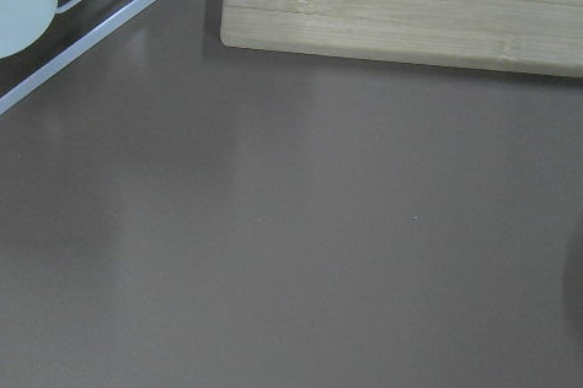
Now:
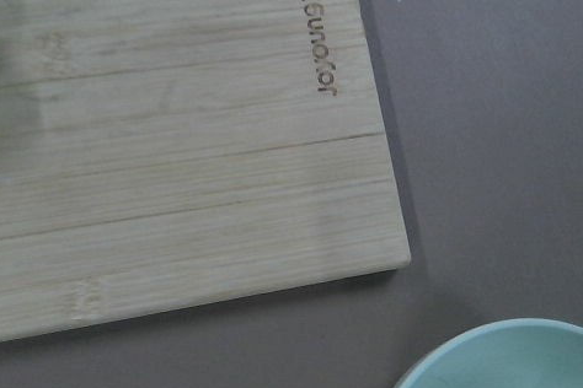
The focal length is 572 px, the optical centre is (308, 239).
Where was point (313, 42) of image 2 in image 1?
out of view
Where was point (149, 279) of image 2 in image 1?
[551, 45]
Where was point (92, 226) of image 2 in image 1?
[523, 1]
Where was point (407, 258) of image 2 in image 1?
out of view
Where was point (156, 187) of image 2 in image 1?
out of view
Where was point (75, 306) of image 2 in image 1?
[503, 49]
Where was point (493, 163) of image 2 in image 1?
out of view
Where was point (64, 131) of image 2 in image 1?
out of view
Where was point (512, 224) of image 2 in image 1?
out of view
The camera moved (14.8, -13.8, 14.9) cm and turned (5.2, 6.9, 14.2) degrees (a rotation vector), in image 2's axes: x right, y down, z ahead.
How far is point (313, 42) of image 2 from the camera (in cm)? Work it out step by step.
Match in image 1: out of view, so can't triangulate
Depth ~ 27.2 cm
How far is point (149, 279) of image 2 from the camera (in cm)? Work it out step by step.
Match in image 1: (551, 45)
Lens distortion: small
Without the rotation = (551, 45) rotated by (-5.2, -6.9, -14.2) degrees = (424, 65)
Disparity in x = 424 - 149 = 275 px
Pixels from centre = 424 - 308 = 116 px
Depth = (focal length * move right - pixels from centre * move ahead) / disparity = (572 * 14.8 - 116 * 14.9) / 275 = (8465.6 - 1728.4) / 275 = 6737.2 / 275 = 24.5 cm
